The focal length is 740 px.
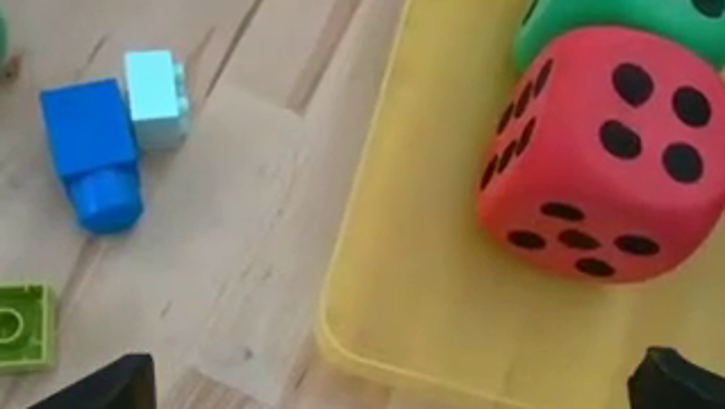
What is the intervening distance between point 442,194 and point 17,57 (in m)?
0.206

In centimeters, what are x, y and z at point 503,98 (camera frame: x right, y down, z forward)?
(7.0, -5.3, 38.0)

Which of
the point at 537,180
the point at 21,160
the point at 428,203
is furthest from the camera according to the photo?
the point at 428,203

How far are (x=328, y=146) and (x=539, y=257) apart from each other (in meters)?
0.109

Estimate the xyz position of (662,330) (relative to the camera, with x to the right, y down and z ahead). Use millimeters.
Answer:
(142, 60, 353)

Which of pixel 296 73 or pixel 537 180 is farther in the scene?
pixel 296 73

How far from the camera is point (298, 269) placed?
0.325 m

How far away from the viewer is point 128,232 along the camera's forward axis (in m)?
0.315

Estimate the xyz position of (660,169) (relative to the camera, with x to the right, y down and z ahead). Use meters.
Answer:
(0.111, -0.013, 0.282)

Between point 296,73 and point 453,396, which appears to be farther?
point 296,73

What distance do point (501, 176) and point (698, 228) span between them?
77 millimetres

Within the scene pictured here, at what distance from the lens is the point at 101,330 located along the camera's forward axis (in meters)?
0.298

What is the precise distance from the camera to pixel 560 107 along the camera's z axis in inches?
11.32

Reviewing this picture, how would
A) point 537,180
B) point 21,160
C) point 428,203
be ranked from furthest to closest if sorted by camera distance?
point 428,203
point 21,160
point 537,180

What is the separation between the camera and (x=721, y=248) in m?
0.366

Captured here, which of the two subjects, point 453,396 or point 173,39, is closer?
point 453,396

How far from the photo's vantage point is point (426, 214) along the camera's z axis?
348mm

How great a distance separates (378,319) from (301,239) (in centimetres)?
4.9

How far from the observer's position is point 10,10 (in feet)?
1.114

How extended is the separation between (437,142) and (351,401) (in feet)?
0.432

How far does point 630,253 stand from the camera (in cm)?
30.2

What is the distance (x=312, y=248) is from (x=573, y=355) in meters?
0.129

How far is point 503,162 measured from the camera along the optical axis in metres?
0.317
